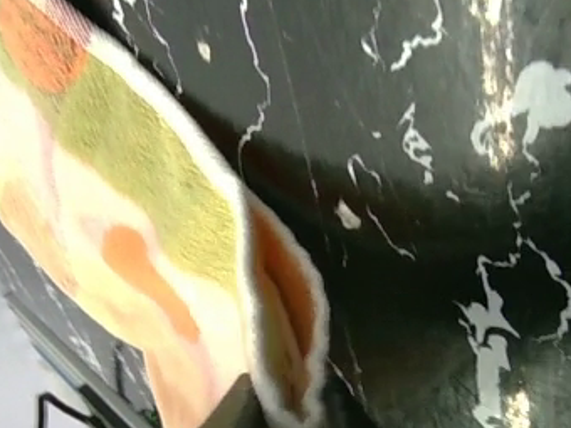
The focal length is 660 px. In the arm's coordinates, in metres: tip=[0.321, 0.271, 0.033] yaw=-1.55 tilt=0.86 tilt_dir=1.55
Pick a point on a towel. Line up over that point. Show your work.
Towel: at (83, 155)
Spot straight below the gripper: (293, 383)
Offset right in the picture ≈ -0.100 m
Offset up in the picture ≈ 0.008 m
Picture right, in the arm's axes = (cos(yaw), sin(yaw)) = (cos(-1.55), sin(-1.55)) = (0.021, -1.000)
Picture up, in the arm's axes = (-sin(yaw), cos(yaw)) = (1.000, 0.021)
Move = offset right · picture right + offset up · picture up = -0.100 · (0.021, -1.000) + 0.008 · (1.000, 0.021) = (0.006, 0.100) m
New position = tip + move = (0.321, 0.271) + (0.006, 0.100) = (0.327, 0.371) m
Length of the move = √(0.006² + 0.100²) = 0.100 m
Lined up before moving (within 0.02 m)? 0.100 ≥ 0.02, so no
